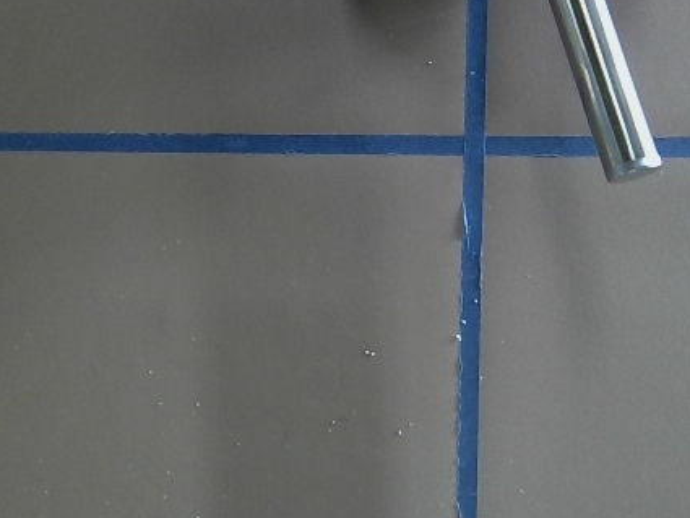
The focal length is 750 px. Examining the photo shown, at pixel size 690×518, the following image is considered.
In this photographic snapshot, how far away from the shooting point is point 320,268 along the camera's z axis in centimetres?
37.9

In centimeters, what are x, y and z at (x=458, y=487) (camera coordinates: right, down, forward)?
(5.6, 11.2, 37.4)

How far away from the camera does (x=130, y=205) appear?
392mm

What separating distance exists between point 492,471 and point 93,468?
204 millimetres

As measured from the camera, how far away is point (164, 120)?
387 mm

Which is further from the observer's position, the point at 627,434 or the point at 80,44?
the point at 80,44

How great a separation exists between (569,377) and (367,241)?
0.118 metres

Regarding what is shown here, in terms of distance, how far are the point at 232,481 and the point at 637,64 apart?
288 mm

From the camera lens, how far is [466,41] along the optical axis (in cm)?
36.2

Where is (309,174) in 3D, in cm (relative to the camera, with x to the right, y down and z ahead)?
(-1.8, -4.3, 37.7)

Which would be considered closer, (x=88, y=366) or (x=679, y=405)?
(x=679, y=405)

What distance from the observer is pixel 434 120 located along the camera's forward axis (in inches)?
14.43

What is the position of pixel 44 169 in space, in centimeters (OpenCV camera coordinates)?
(-15.6, -4.7, 39.8)

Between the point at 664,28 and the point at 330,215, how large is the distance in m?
0.186

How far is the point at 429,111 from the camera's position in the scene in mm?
367

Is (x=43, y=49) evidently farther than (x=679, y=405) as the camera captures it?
Yes

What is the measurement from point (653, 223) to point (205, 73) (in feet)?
0.770

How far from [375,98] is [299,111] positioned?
0.129ft

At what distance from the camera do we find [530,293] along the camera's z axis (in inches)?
14.32

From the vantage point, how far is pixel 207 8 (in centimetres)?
38.1

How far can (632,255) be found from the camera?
356 millimetres
